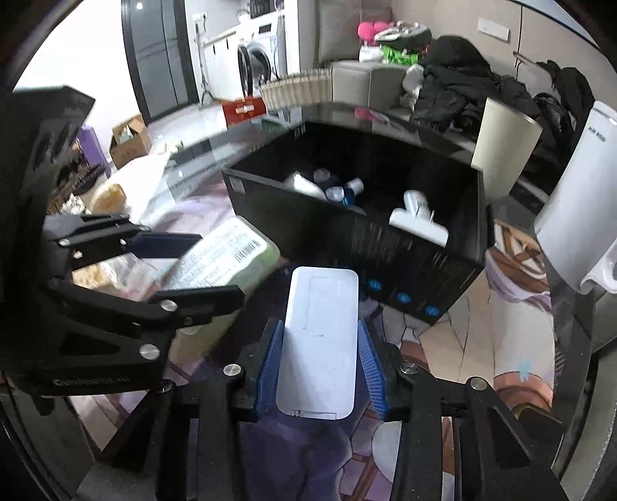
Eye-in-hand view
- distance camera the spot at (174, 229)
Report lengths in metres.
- 0.22 metres
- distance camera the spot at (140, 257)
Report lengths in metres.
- 0.12 metres
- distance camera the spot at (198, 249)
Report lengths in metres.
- 0.14 metres
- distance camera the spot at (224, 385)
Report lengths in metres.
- 0.07 metres
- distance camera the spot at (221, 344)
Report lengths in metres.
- 0.15 metres
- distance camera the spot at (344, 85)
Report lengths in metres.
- 0.64 metres
